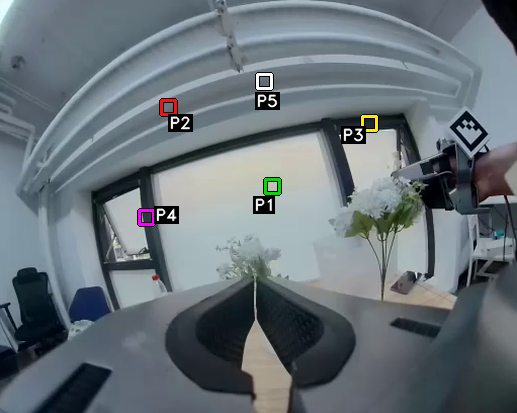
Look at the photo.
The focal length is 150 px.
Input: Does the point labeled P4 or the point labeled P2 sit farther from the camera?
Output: the point labeled P4
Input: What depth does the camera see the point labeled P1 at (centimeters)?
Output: 116.6 centimetres
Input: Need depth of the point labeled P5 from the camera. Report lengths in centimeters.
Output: 83.1 centimetres
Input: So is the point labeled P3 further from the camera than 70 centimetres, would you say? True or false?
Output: true
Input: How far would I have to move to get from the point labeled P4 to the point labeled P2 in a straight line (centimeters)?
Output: 90.5 centimetres
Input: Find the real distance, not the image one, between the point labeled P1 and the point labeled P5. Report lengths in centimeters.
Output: 74.8 centimetres
